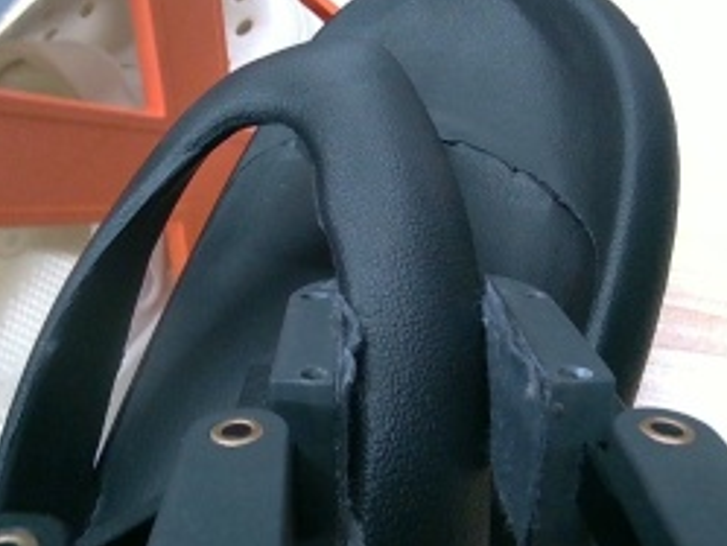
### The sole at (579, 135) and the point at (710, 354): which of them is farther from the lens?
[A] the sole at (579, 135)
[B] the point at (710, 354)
[B] the point at (710, 354)

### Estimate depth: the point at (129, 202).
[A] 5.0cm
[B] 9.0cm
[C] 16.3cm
[C] 16.3cm

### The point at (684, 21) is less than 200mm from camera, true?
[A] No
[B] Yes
[A] No

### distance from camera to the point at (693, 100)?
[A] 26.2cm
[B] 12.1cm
[A] 26.2cm

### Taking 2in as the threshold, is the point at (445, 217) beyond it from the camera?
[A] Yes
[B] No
[A] Yes

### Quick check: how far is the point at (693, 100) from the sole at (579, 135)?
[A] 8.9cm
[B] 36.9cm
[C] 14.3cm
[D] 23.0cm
[C] 14.3cm

